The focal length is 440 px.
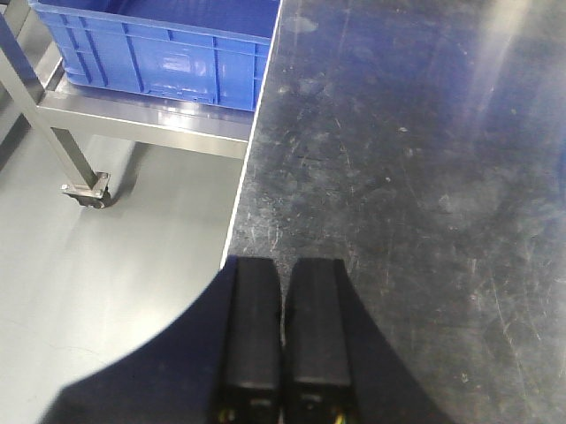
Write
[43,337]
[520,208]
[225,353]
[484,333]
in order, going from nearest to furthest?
[225,353] < [484,333] < [520,208] < [43,337]

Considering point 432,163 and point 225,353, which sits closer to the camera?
point 225,353

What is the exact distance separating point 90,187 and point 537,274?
102.2 cm

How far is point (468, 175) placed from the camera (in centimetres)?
27.0

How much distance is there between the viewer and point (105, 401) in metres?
0.061

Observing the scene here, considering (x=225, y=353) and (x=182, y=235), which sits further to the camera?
(x=182, y=235)

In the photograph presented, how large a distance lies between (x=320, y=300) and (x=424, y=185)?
0.188 meters

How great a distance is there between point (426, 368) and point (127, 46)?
26.38 inches

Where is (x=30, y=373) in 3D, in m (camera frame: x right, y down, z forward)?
(-0.528, 0.396, 0.958)

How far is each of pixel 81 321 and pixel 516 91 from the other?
1.012 meters

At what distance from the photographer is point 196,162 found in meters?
1.274

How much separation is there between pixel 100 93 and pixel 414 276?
0.730 meters

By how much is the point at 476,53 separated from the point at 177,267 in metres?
0.922

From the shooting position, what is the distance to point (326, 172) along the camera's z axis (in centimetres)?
26.5

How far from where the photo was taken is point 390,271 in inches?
9.28

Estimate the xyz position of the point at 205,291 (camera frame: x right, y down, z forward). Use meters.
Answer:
(-0.016, 0.023, 0.101)

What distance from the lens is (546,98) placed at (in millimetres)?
309

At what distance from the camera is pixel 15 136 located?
1.279 m

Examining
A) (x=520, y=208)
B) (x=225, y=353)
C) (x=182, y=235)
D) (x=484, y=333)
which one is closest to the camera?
(x=225, y=353)

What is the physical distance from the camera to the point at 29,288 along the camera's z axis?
1.057m

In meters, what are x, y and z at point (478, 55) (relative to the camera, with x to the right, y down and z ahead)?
(0.151, -0.101, 0.328)

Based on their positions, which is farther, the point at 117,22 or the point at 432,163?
the point at 117,22

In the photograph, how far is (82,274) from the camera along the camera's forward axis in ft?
3.553
